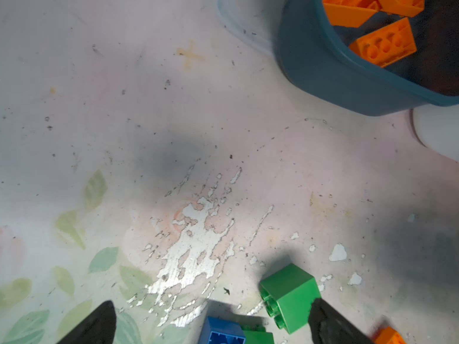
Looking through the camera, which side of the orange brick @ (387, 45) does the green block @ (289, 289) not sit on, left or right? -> Right.
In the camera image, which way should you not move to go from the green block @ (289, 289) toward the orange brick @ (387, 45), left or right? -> Left.
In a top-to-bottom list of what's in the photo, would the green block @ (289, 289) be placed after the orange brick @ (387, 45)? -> Yes.
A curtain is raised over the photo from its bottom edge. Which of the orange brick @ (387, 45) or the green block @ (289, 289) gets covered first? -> The green block.
